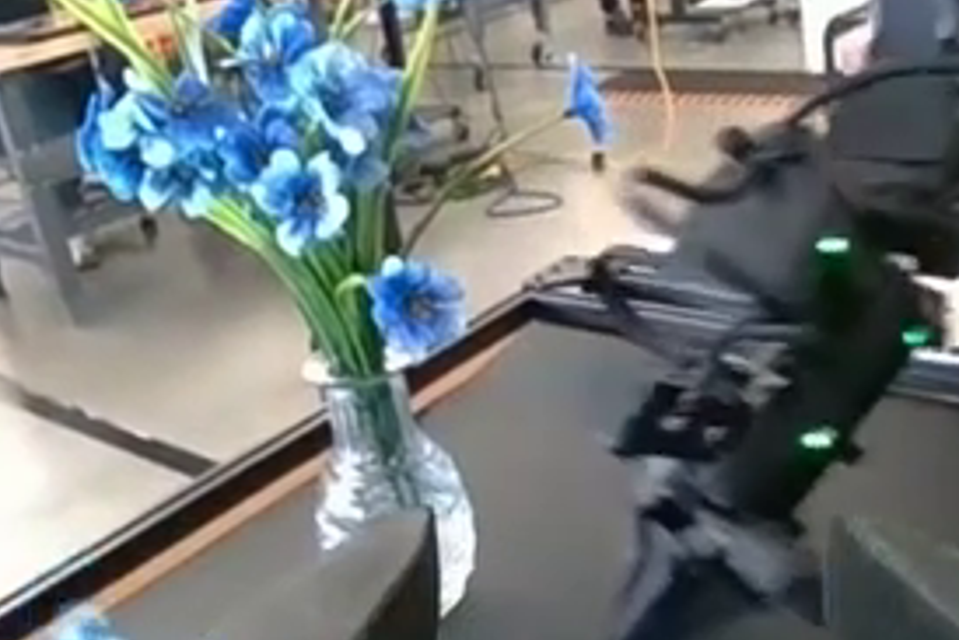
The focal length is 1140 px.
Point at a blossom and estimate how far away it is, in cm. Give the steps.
Location: (299, 187)
Edge pixels: (280, 151), (324, 238)
Apparent size = sqrt((324 - 280)^2 + (238 - 151)^2) = 97 px
True size: about 3.1 cm
Depth = focal length * true size / apparent size = 1140 * 3.1 / 97 = 36.4 cm
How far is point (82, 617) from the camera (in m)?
0.593
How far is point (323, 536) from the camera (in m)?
0.540
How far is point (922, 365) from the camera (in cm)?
68.2
